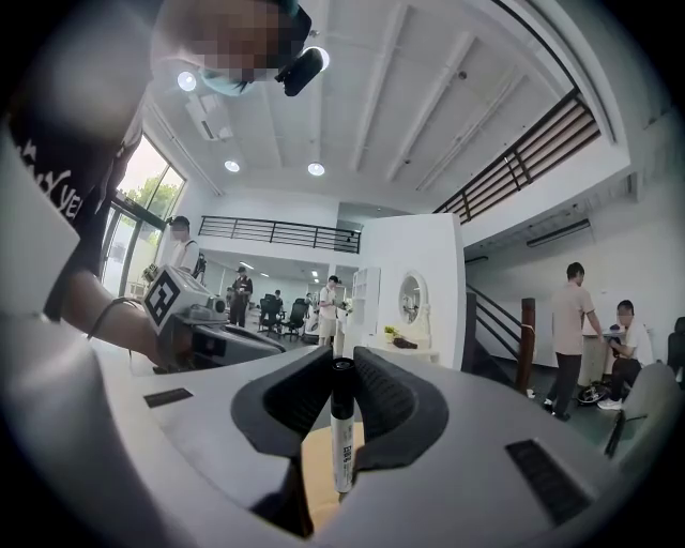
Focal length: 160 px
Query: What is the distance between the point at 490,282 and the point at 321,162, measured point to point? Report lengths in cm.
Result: ~648 centimeters
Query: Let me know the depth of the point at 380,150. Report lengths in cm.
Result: ~471 centimeters
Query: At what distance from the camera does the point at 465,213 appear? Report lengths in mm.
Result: ~2728 millimeters
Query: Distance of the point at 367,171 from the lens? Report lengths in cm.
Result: ~574 centimeters
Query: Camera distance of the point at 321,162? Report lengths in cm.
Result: ~541 centimeters
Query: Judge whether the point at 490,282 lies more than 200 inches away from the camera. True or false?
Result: False
